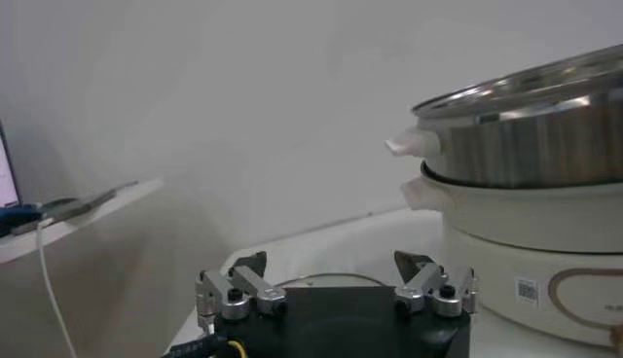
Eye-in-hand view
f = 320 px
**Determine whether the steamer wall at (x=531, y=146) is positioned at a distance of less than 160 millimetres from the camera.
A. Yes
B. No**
B. No

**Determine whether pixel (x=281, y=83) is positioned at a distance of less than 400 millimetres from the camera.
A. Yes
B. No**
B. No

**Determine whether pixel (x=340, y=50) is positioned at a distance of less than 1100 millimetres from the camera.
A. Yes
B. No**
A. Yes

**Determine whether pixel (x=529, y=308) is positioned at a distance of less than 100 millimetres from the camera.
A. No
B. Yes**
A. No

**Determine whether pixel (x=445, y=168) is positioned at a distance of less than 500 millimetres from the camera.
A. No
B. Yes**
B. Yes

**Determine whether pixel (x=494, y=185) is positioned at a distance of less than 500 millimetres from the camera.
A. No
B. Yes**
B. Yes

